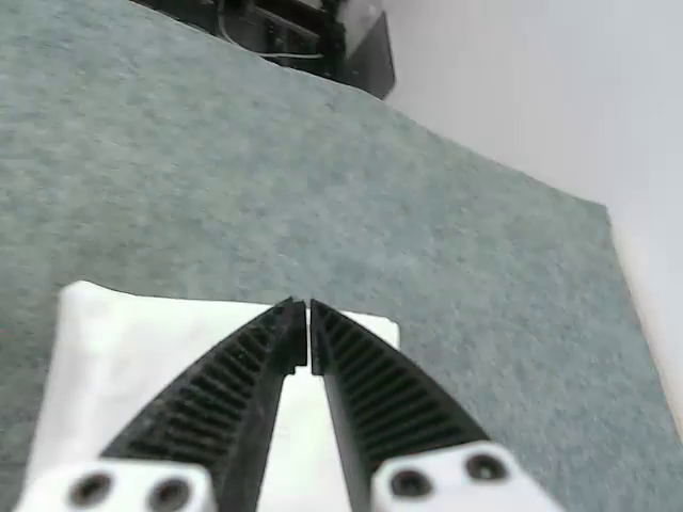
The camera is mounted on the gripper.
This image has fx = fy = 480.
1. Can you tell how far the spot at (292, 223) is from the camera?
It's about 30.9cm away.
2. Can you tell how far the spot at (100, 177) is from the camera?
It's about 26.4cm away.
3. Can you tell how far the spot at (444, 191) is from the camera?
It's about 39.5cm away.
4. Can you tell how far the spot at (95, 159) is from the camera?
It's about 26.8cm away.
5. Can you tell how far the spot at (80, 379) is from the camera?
It's about 19.7cm away.
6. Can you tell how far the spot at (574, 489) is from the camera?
It's about 31.2cm away.
